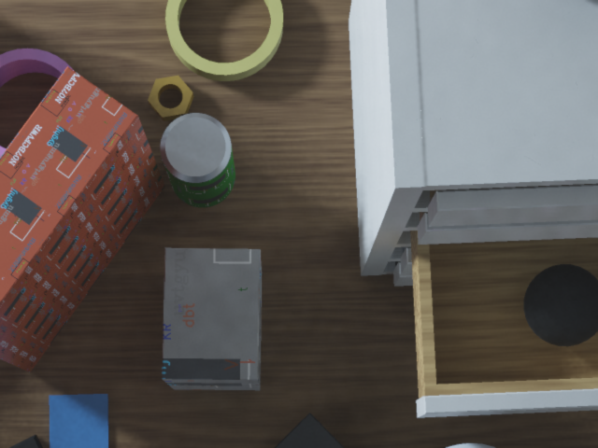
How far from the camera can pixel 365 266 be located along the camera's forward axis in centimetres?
144.2

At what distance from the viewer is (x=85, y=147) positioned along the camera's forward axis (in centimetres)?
122.0

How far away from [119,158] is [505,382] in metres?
0.301

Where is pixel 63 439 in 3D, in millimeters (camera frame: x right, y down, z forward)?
(-188, 171, 1482)

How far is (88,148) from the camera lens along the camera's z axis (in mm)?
1220

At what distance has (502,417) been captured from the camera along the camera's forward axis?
1.492 meters

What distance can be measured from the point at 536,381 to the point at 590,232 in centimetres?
11.3

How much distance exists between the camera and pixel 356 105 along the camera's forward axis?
4.806ft

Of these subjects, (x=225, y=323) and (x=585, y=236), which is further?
(x=225, y=323)

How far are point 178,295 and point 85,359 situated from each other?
175 millimetres

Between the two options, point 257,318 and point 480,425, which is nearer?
point 257,318

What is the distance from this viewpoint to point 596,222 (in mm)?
1166

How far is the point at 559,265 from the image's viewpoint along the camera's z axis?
127.8cm

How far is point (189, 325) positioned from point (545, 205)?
1.180 ft

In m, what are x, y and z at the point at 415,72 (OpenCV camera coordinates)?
(0.067, -0.087, 1.069)

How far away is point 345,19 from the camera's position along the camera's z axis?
1536 millimetres

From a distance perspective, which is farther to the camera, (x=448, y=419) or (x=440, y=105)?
(x=448, y=419)
